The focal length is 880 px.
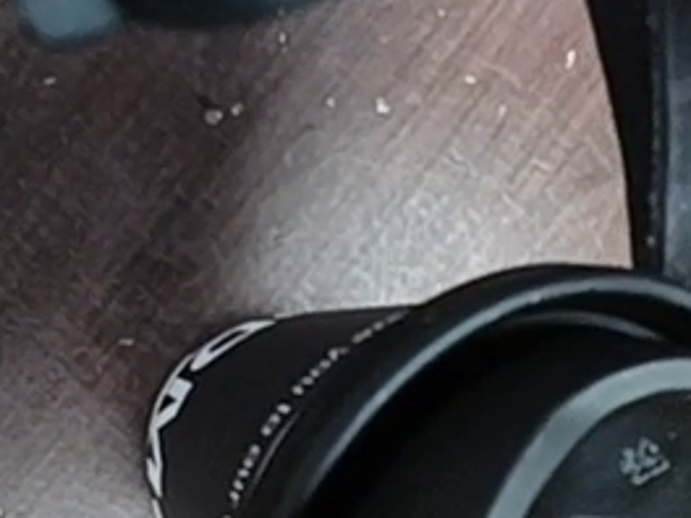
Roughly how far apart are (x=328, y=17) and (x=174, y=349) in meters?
0.09

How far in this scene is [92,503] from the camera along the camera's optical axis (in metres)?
0.19

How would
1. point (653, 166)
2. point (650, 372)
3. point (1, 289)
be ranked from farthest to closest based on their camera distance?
point (1, 289)
point (653, 166)
point (650, 372)

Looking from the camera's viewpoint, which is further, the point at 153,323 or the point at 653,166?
the point at 153,323

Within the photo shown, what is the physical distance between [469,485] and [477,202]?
0.16 m

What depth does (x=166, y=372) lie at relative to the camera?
0.649 ft

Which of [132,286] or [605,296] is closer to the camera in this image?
[605,296]

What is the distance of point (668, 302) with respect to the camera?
0.11 m

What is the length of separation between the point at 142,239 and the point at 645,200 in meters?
0.12

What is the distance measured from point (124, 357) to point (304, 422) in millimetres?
109

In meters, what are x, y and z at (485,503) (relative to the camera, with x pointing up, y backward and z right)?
(-0.022, -0.078, 0.013)

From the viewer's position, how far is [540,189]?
0.24 m

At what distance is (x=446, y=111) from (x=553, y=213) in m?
0.04

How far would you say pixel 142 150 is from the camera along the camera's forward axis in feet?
0.65

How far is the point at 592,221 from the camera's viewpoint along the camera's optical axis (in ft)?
0.81

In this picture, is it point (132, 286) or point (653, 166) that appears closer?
point (653, 166)

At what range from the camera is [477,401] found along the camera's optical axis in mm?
90

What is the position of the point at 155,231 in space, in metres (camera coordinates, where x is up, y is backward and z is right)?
(0.006, -0.198, -0.043)

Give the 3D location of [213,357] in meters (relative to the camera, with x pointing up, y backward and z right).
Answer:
(-0.020, -0.177, -0.027)

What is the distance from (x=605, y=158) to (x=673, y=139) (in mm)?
142

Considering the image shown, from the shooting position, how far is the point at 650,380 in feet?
0.29

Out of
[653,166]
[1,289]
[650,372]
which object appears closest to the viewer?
[650,372]

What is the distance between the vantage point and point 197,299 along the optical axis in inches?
7.92
